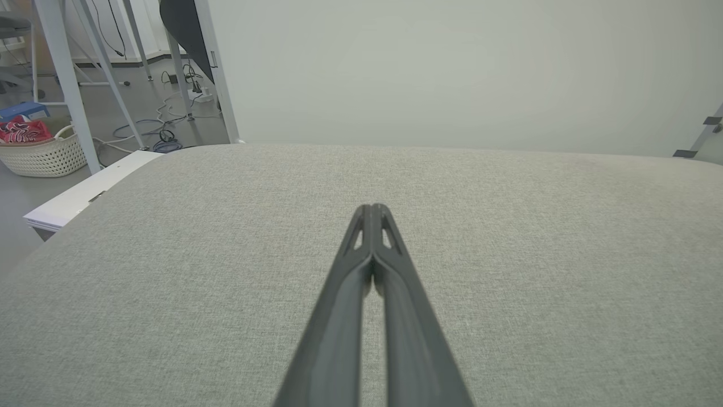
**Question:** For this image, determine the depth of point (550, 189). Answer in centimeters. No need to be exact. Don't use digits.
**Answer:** Thirty-five centimetres.

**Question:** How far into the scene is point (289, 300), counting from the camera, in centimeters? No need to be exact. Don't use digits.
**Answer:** Twenty-three centimetres.

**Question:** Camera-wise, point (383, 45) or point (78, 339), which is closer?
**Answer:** Point (78, 339).

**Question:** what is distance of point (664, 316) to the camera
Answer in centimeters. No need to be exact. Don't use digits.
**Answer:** Twenty-two centimetres.

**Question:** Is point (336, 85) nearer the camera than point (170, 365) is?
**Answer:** No.

